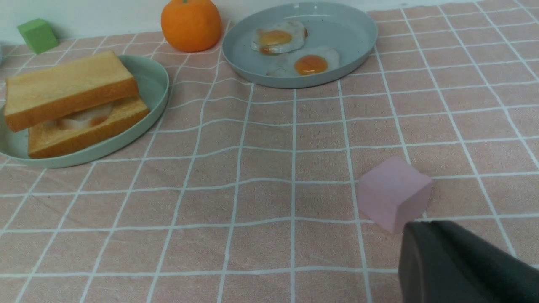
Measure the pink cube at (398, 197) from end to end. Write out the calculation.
Actual size: about 5.0 cm
Endpoints: (364, 174), (422, 213)
Size in the image = sqrt((422 - 364)^2 + (213 - 174)^2) = 70 px
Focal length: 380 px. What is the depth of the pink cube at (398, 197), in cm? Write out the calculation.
Distance = focal length * actual size / size in the image = 380 * 5.0 / 70 = 27.1 cm
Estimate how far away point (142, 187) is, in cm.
33.2
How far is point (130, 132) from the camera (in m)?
0.367
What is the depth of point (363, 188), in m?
0.266
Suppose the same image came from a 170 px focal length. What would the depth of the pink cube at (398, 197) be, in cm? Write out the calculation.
Distance = focal length * actual size / size in the image = 170 * 5.0 / 70 = 12.1 cm
